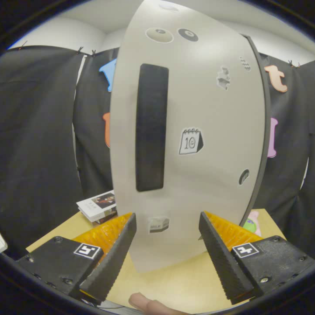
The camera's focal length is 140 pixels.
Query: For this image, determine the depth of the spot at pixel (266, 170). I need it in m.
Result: 0.787 m
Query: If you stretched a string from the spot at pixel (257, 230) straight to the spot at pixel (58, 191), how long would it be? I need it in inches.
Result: 50.2 in
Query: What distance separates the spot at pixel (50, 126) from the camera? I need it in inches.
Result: 30.4 in
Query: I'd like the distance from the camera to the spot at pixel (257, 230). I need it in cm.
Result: 47.3 cm
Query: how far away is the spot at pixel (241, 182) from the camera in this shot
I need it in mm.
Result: 290 mm
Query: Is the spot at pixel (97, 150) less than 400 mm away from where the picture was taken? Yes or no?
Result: no
